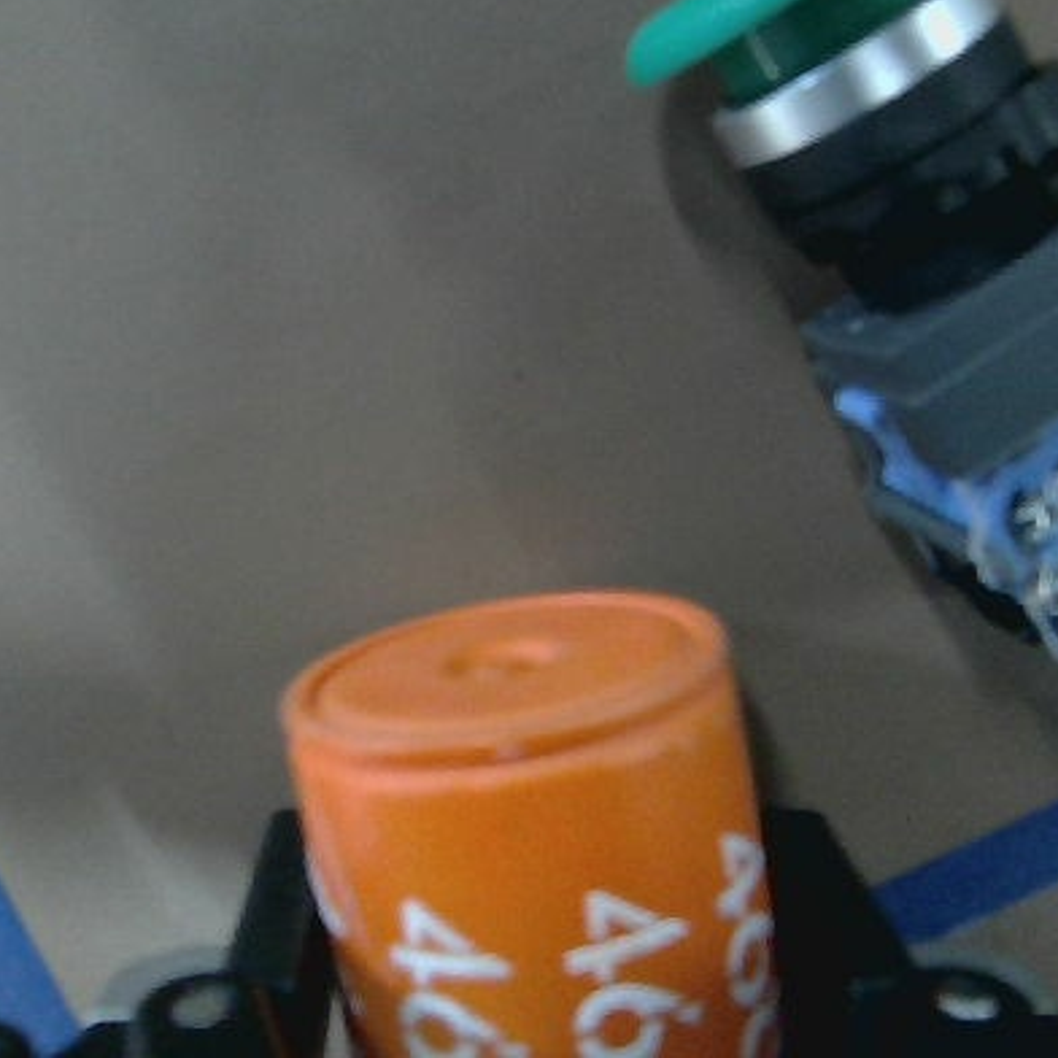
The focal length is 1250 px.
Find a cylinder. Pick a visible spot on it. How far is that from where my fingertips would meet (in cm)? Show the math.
Where the fingertips would meet: at (557, 863), depth ≈ 16.0 cm
Cylinder: at (522, 773), depth ≈ 11.2 cm
Forward = object depth − fingertip depth = 11.2 − 16.0 = -4.8 cm
Right of the fingertips ≈ -0.7 cm
Down from the fingertips ≈ -2.6 cm
Straight-line distance = √(forward² + right² + down²) = √((-4.8)² + (-0.7)² + (-2.6)²) = 5.5 cm
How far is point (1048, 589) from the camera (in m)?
0.124
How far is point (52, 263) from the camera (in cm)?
14.6
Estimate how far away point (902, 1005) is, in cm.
11.2
